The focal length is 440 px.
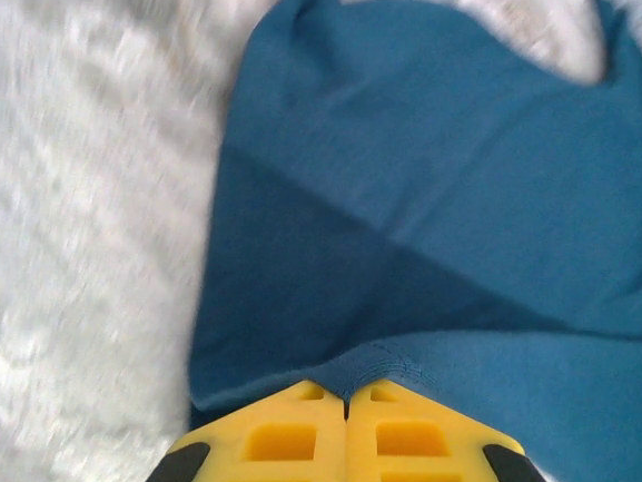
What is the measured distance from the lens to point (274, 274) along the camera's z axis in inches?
8.86

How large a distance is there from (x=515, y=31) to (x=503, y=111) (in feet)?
0.36

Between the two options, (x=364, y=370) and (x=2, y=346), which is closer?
(x=364, y=370)

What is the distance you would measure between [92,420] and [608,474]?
33.2cm

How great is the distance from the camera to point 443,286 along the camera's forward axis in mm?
271

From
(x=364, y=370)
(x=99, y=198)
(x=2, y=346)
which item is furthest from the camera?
(x=99, y=198)

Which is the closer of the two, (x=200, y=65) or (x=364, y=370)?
(x=364, y=370)

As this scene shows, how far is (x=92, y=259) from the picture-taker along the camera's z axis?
19.4 cm

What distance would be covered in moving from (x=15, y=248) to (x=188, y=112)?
0.327 ft

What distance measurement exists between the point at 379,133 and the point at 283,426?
229 millimetres

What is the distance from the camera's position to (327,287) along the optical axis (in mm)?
235

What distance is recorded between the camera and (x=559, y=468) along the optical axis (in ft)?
0.91

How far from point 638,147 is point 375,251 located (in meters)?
0.35

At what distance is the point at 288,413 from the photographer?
74 millimetres

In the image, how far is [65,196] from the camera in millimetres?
192

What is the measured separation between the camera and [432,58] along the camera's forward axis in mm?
310

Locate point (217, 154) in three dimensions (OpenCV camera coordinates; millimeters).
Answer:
(-54, -45, 229)

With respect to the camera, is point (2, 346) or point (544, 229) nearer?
point (2, 346)

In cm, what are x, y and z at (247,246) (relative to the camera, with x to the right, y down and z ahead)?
(-3.7, 0.3, 22.5)

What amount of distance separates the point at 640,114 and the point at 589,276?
0.23 m

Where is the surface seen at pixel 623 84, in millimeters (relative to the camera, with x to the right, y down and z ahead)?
(315, -163, 435)

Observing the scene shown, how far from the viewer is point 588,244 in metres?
0.34

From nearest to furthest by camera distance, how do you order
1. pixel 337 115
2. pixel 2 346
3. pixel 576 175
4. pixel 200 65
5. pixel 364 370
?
pixel 364 370 → pixel 2 346 → pixel 200 65 → pixel 337 115 → pixel 576 175
